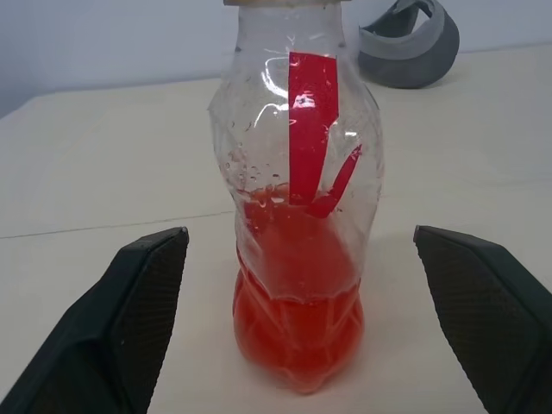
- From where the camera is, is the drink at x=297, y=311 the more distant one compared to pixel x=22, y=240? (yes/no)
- No.
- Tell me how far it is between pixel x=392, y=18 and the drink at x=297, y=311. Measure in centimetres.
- Approximately 39.3 cm.
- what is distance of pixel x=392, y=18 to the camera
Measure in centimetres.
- Approximately 39.0 cm.
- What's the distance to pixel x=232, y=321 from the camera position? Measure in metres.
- Approximately 0.157 m.
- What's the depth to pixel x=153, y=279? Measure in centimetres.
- Approximately 7.4 cm.
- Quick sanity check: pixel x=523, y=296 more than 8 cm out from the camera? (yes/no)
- No.
